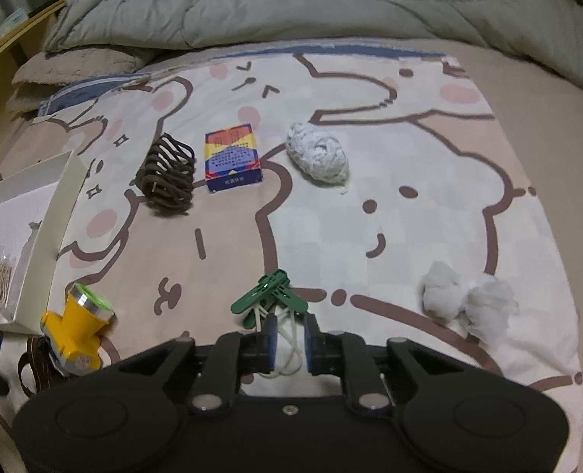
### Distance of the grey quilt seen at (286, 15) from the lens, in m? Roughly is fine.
0.47 metres

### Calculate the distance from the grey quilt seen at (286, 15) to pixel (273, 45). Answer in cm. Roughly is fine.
8 centimetres

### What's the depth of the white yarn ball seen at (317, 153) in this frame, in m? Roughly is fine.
0.26 metres

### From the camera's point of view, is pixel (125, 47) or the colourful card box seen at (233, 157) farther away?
pixel (125, 47)

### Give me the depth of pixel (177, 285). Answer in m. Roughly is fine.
0.24 metres

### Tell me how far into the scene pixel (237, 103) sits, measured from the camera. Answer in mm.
364 millimetres

